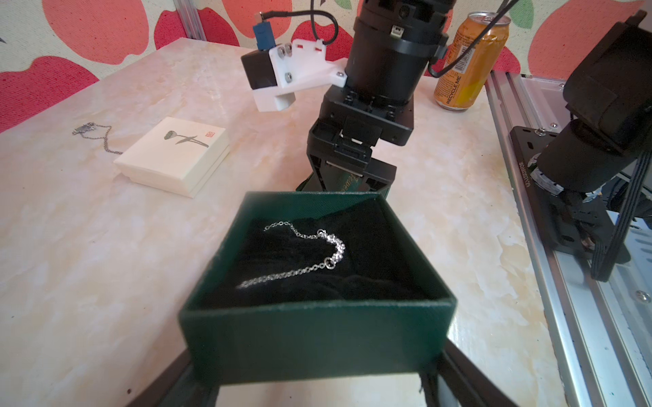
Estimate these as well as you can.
Q: Estimate depth: the spot at column 403, row 320. Report lengths in cm. Leave out the unit.
A: 6.1
Q: Is the spot at column 460, row 205 nearer than 50cm to the camera or not? True or false?
A: True
Q: Which is the closer of the two, the spot at column 175, row 368 or the spot at column 95, row 395?
A: spot at column 175, row 368
Q: Estimate the distance between the camera and the spot at column 573, row 43. Report lengths in cm. Leave out the unit.
A: 41.7
